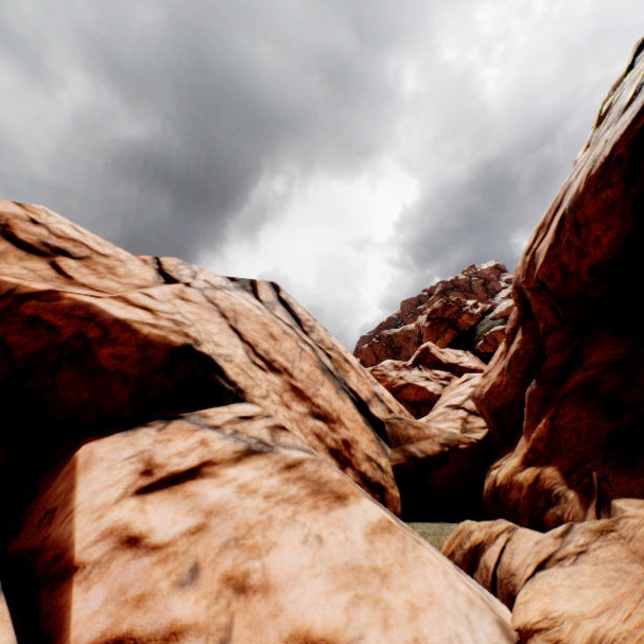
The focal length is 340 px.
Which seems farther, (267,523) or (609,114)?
(609,114)

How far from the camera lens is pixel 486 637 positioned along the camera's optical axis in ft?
11.0

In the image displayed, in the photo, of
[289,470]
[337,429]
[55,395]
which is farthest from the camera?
[337,429]

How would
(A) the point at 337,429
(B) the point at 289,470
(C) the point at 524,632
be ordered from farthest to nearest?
(A) the point at 337,429 → (B) the point at 289,470 → (C) the point at 524,632

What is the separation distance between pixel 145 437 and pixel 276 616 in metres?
4.27

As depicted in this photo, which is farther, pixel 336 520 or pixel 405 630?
pixel 336 520

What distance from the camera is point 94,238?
13.2 meters

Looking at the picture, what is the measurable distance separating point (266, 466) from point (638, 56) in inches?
616

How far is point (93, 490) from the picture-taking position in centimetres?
511

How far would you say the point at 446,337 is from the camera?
219ft

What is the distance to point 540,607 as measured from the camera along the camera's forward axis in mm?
3369

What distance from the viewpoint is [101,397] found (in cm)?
722

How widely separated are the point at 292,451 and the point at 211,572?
2.54 metres

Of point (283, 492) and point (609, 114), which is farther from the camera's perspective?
point (609, 114)

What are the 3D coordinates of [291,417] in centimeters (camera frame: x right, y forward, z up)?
(-95, 1026, -293)

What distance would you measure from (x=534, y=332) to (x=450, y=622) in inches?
405

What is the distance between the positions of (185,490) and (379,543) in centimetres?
300

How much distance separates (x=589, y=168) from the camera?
6.22 m

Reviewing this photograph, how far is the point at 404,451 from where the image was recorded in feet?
43.6

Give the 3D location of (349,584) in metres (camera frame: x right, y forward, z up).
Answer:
(0.32, 3.86, -3.04)

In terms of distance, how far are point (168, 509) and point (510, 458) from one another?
347 inches

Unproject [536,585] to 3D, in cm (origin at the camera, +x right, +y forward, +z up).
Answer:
(250, 392, -308)

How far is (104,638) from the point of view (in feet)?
10.9
